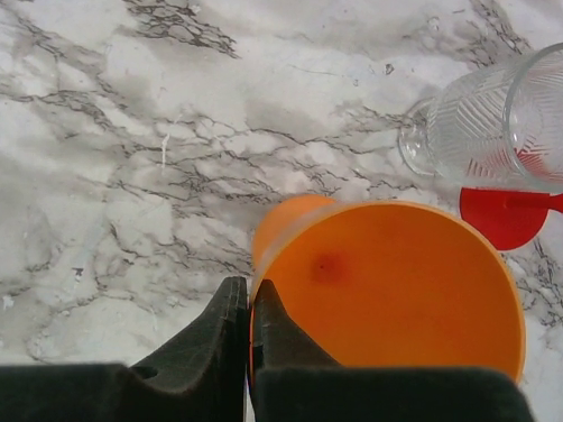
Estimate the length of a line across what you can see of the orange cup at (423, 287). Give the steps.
Real span: about 8.0 cm
Endpoints: (254, 274), (517, 295)
Span in pixels = sqrt((517 - 254)^2 + (295 - 274)^2) = 264 px
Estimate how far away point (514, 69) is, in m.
0.198
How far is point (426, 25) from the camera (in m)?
0.299
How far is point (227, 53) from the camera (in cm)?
27.8
